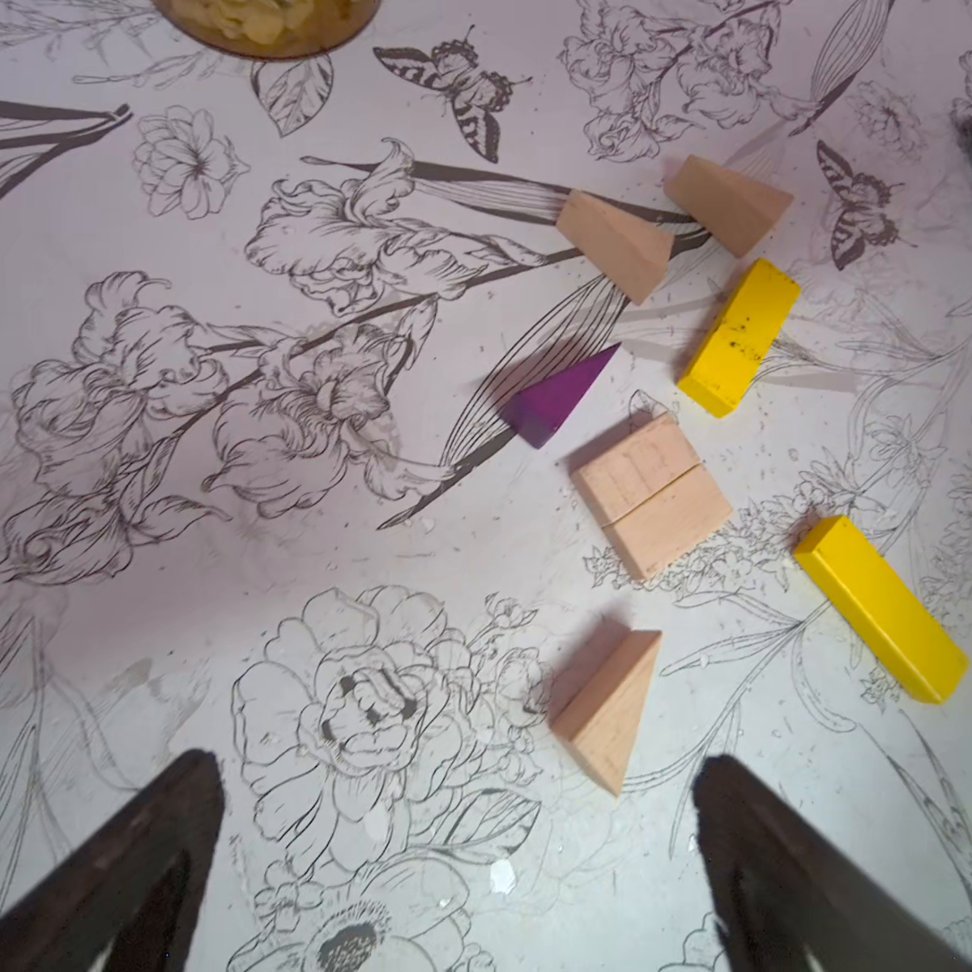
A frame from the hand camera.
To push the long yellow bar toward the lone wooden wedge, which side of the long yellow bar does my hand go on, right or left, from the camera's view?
right
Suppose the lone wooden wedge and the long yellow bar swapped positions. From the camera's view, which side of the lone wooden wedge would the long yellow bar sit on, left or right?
left
